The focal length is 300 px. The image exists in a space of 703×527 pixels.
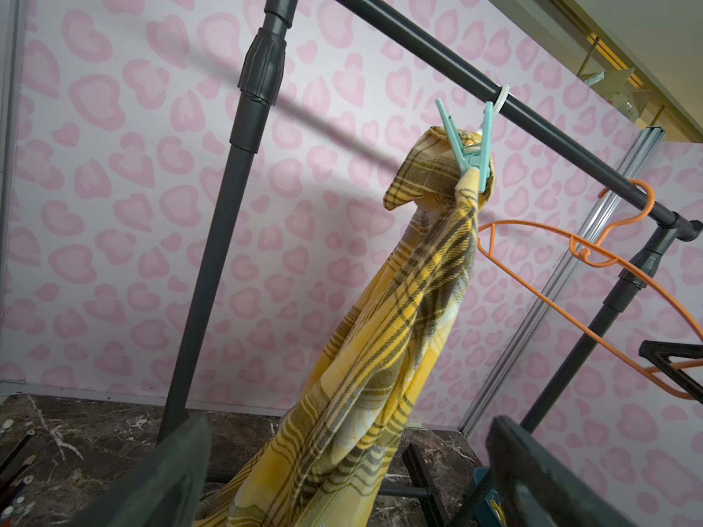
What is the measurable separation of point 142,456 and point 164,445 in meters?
0.61

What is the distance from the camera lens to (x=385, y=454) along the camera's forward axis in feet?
0.80

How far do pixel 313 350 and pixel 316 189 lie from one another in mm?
367

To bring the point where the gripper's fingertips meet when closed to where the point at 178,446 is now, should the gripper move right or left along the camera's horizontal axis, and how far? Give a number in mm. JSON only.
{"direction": "left", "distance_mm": 45}

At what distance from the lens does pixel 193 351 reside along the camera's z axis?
1.092ft

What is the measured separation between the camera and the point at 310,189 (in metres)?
0.59

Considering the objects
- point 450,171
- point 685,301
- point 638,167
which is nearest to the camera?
point 450,171

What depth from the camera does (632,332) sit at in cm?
68.7

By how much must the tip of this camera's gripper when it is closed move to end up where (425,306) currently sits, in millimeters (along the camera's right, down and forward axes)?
(48, -24, 93)

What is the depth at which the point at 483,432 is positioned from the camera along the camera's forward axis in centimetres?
96.0

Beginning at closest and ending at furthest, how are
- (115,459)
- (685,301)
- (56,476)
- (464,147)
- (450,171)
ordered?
(464,147) → (450,171) → (56,476) → (115,459) → (685,301)

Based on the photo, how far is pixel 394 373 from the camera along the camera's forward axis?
7.62 inches

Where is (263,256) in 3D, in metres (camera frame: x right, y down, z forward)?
(-0.183, -0.014, 0.611)

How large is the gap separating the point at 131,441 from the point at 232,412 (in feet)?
0.64

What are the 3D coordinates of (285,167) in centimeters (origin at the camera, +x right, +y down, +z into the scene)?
(-12.7, -17.2, 56.5)

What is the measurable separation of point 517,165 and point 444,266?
66.6cm

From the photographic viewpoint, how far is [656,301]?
66.4cm

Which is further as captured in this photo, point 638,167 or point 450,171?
point 638,167

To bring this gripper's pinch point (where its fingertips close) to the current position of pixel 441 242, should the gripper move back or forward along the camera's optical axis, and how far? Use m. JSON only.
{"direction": "forward", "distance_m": 0.085}

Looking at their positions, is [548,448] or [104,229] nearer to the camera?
[104,229]

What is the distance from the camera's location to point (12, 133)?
42.1 cm

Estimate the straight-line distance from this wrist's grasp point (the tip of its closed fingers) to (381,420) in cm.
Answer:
13.5

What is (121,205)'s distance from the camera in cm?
50.3

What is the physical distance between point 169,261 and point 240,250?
12.9 centimetres

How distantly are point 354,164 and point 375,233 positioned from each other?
5.97 inches

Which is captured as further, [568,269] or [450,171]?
[568,269]

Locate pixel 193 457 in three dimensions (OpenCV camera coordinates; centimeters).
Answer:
(-4.5, 5.2, 8.4)
